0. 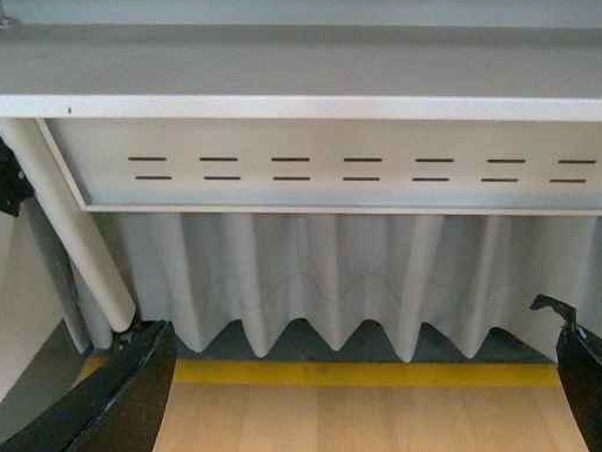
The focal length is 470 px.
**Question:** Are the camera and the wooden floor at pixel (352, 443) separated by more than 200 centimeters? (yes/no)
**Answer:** No

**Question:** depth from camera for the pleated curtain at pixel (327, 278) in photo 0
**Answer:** Roughly 75.1 centimeters from the viewpoint.

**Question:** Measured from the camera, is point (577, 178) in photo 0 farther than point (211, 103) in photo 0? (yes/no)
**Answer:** Yes

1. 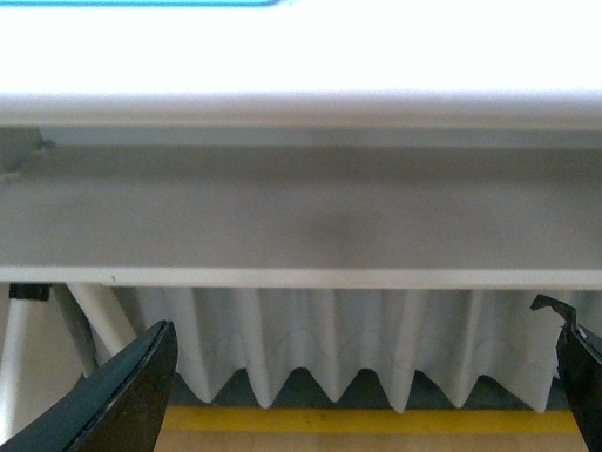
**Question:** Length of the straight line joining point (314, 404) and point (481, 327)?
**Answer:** I'd say 33.1 centimeters.

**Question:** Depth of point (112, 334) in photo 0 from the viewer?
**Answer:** I'd say 79.6 centimeters.

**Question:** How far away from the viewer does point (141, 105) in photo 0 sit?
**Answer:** That's 39.7 centimeters.

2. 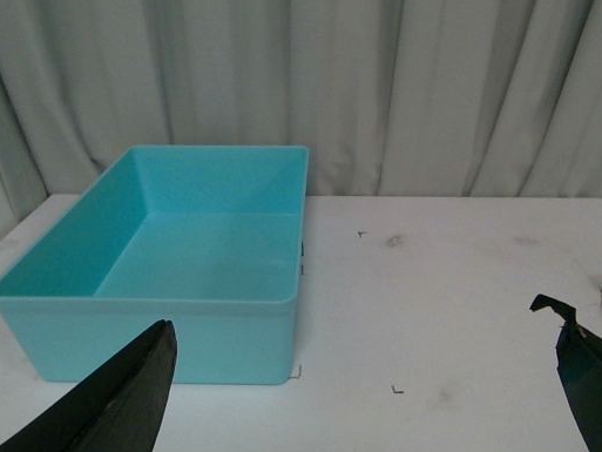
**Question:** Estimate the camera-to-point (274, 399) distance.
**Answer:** Roughly 39.9 centimeters.

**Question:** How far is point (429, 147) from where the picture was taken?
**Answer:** The depth is 63.1 centimeters.

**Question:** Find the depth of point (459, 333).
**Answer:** Close to 46.4 centimeters.

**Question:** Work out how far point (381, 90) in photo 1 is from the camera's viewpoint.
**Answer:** 20.9 centimeters.

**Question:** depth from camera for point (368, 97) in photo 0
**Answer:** Maybe 38.8 centimeters.

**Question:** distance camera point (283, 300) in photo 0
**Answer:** Around 81.0 centimeters.

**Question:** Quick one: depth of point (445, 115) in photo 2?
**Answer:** That's 60.7 centimeters.

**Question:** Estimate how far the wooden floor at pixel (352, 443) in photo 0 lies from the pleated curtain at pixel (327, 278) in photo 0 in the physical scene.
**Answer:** 25.1 centimeters

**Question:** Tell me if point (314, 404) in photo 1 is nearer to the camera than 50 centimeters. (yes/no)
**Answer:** No

